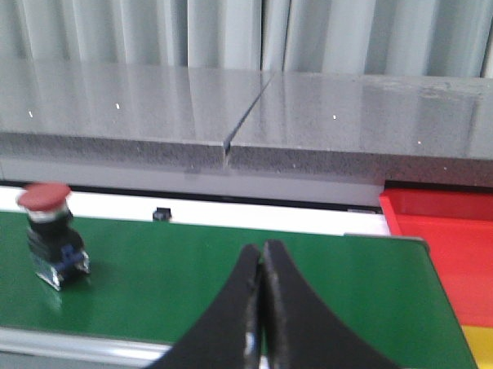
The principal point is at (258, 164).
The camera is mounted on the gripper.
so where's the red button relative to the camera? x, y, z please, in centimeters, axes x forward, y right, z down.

[30.7, -16.4, 2.5]

